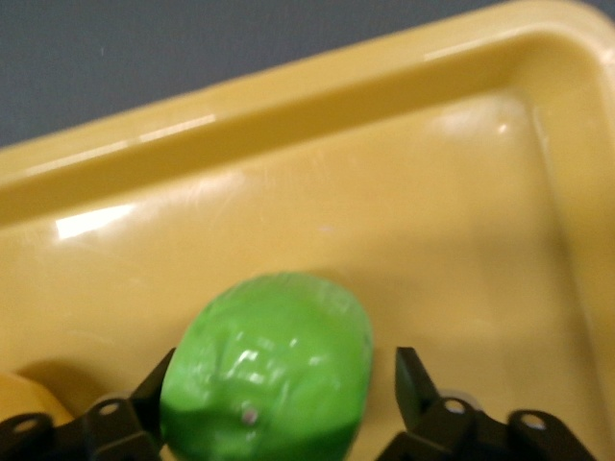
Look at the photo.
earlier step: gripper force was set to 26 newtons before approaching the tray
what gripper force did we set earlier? the gripper force was set to 26 newtons.
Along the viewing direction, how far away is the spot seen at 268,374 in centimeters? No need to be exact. ~11 centimetres
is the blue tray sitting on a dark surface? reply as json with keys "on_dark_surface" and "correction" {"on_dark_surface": true, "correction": "the tray is yellow, not blue"}
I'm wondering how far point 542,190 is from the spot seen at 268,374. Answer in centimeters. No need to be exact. ~14 centimetres
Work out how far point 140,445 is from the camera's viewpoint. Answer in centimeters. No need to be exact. ~9 centimetres
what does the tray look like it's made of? shiny, smooth plastic
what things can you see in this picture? there's a shiny green rounded object, part of a yellow-orange object at the left edge, a yellow tray, black gripper fingers and a dark grey surface.
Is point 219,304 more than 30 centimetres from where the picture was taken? no
